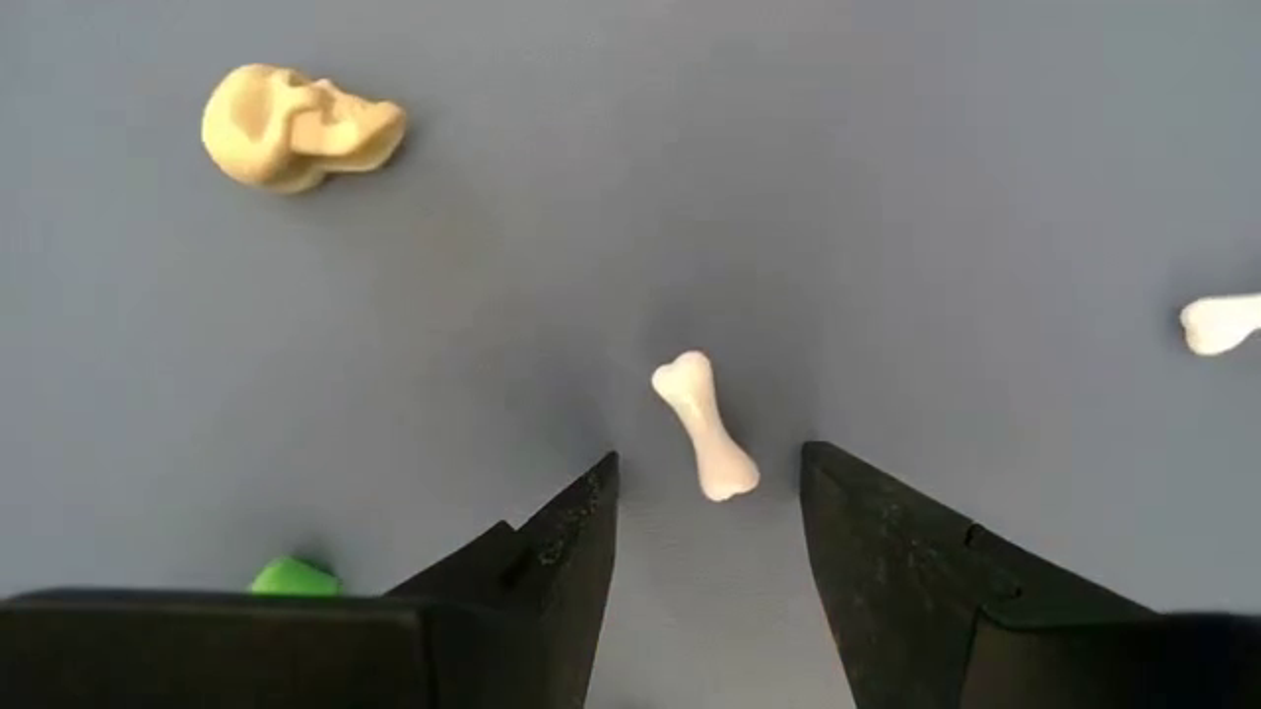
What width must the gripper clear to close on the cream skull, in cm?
1.6
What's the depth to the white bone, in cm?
10.0
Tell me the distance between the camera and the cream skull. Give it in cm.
8.1
